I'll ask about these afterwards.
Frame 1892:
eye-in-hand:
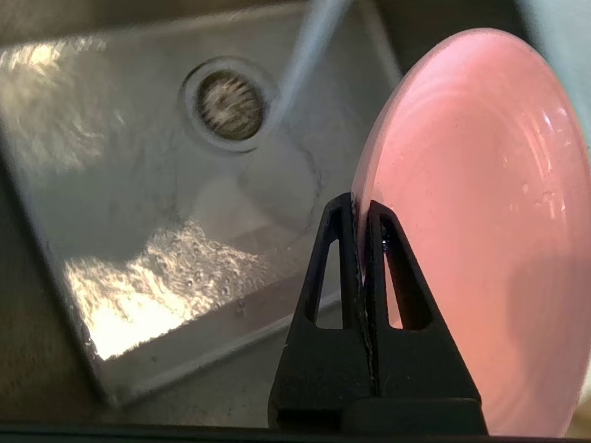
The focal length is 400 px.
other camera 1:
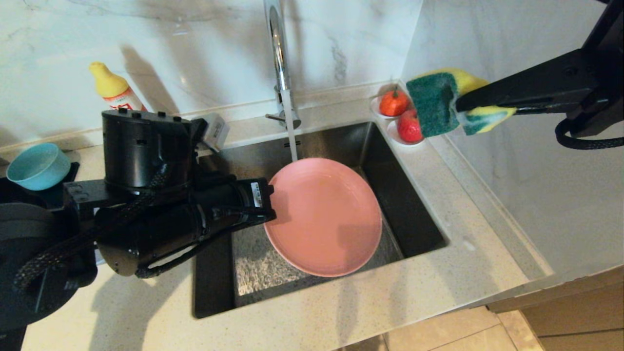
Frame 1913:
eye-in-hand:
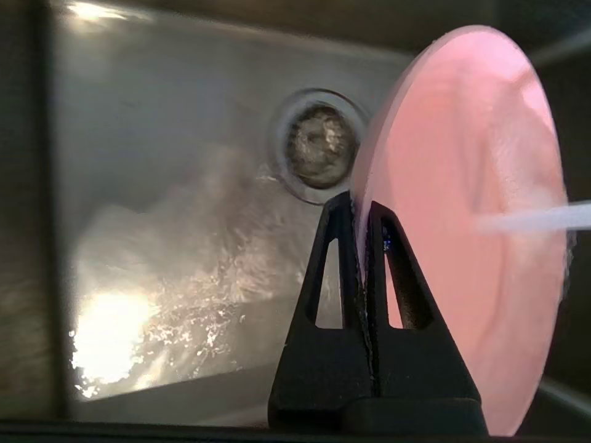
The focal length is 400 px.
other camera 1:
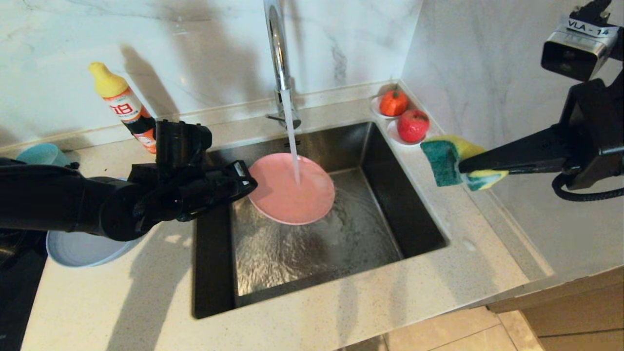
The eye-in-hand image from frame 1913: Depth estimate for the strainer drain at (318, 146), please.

around 0.417 m

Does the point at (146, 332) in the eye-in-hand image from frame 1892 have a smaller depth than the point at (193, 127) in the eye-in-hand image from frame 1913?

no

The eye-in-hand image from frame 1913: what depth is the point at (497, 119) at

around 0.229 m

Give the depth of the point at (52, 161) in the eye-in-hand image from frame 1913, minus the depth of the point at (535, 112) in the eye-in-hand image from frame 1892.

0.102 m

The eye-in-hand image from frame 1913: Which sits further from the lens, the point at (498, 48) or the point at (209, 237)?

the point at (209, 237)

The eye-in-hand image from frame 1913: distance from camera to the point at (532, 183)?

around 0.239 m

